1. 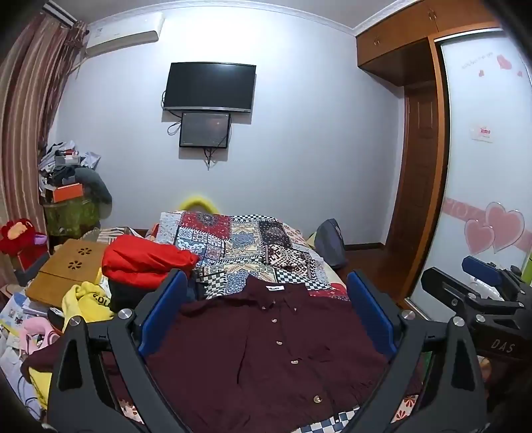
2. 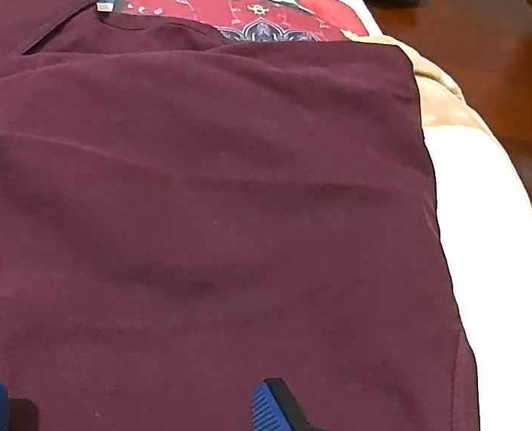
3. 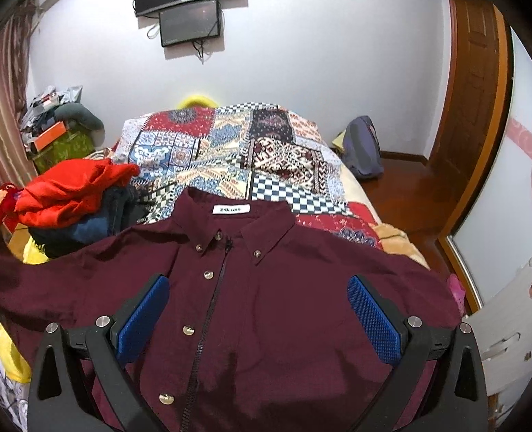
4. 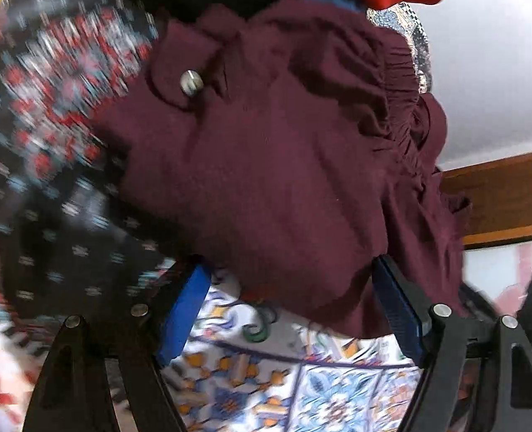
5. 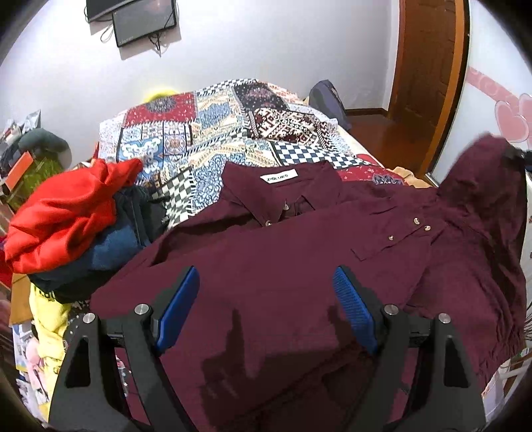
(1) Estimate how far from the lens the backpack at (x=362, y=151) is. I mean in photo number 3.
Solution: 135.0 cm
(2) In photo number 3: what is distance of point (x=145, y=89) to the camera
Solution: 115.3 cm
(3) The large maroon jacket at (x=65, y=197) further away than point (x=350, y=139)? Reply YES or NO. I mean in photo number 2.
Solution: NO
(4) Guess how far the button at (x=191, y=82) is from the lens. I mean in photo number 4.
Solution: 10.4 cm
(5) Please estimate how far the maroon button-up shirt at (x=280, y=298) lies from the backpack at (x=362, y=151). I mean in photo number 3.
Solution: 140.2 cm
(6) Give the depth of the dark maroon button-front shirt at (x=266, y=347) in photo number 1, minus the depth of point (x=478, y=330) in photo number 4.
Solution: 29.3 cm
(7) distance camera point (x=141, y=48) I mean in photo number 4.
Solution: 11.4 cm
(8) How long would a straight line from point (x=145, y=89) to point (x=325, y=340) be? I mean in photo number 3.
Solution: 171.4 cm
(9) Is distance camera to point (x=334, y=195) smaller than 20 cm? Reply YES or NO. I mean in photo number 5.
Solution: NO
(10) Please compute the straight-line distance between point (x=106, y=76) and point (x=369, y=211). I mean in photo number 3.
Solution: 188.4 cm
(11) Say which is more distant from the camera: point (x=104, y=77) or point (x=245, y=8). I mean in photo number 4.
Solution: point (x=245, y=8)
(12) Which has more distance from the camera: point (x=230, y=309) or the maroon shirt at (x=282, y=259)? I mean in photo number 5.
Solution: the maroon shirt at (x=282, y=259)
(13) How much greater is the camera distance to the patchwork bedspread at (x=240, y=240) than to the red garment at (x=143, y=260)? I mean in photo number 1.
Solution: 53.1 cm
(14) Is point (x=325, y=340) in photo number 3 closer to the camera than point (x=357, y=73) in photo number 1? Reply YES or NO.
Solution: YES
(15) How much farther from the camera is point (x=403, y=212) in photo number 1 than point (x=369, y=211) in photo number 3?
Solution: 137.6 cm
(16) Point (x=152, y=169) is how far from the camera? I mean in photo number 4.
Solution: 8.9 cm
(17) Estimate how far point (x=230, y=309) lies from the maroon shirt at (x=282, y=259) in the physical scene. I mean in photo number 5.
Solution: 8.4 cm
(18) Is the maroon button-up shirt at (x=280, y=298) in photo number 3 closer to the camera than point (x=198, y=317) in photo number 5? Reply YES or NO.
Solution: NO
